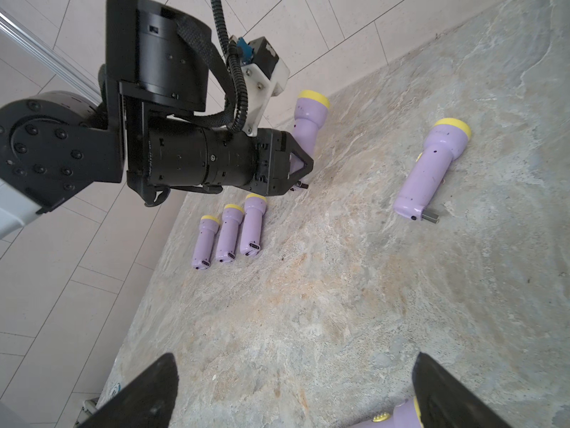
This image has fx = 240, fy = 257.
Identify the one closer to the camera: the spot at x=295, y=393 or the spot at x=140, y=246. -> spot at x=295, y=393
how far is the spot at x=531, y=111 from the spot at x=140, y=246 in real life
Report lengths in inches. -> 38.0
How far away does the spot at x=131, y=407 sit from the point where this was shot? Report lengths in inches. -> 2.6
